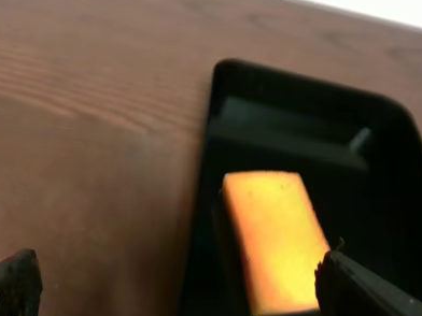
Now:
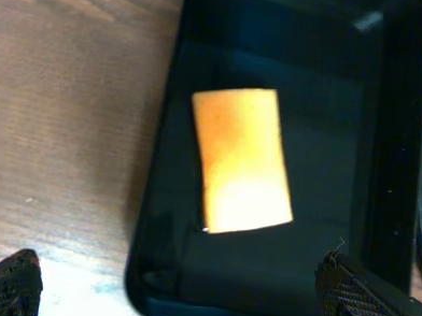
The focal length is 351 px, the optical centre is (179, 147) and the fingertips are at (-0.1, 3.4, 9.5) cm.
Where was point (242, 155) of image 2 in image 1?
[279, 229]
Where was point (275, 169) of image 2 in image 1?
[315, 241]
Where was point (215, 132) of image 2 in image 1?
[250, 207]
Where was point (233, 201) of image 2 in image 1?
[278, 273]
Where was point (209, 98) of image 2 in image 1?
[240, 177]
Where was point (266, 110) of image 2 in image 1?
[294, 187]
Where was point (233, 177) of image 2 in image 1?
[273, 250]
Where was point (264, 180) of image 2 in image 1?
[305, 252]
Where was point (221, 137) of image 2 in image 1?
[256, 211]
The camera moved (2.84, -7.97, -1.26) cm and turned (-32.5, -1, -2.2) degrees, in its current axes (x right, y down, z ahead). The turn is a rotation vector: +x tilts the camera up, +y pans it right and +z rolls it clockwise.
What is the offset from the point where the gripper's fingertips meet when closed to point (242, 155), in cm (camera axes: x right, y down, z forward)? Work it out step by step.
Same point in image 1: (279, 229)
Lens distortion: small
With the camera's turn undone = (279, 229) rotated by (32.5, 1, 2.2) degrees = (289, 28)
Disparity in y = 28 − 155 = -127 px
Pixels from centre = 28 − 147 = -119 px
Depth = (focal length × move down − pixels from centre × move ahead) ÷ disparity = (351 × (-7.97) − (-119) × (-1.26)) ÷ (-127) = (-2797.47 − 149.94) ÷ (-127) = -2947.41 ÷ (-127) = 23.2 cm
Right of the camera = (x − centre x) × depth ÷ focal length = (242 − 179) × 23.2 ÷ 351 = 4.2 cm
Down from the camera = (y − centre y) × depth ÷ focal length = (155 − 147) × 23.2 ÷ 351 = 0.5 cm
From the fingertips = (right, down, depth) − fingertips = (4.2, 0.5, 23.2) − (-0.1, 3.4, 9.5) = (4.3, -2.9, 13.7) cm
Is that point where the fingertips would close? no
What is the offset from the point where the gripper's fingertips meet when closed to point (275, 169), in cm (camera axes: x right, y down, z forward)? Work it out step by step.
Same point in image 1: (315, 241)
Lens distortion: small
With the camera's turn undone = (315, 241) rotated by (32.5, 1, 2.2) degrees = (324, 42)
Disparity in y = 42 − 169 = -127 px
Pixels from centre = 42 − 147 = -105 px
Depth = (focal length × move down − pixels from centre × move ahead) ÷ disparity = (351 × (-7.97) − (-105) × (-1.26)) ÷ (-127) = (-2797.47 − 132.3) ÷ (-127) = -2929.77 ÷ (-127) = 23.1 cm
Right of the camera = (x − centre x) × depth ÷ focal length = (275 − 179) × 23.1 ÷ 351 = 6.3 cm
Down from the camera = (y − centre y) × depth ÷ focal length = (169 − 147) × 23.1 ÷ 351 = 1.4 cm
From the fingertips = (right, down, depth) − fingertips = (6.3, 1.4, 23.1) − (-0.1, 3.4, 9.5) = (6.4, -2.0, 13.6) cm
Is that point where the fingertips would close? no
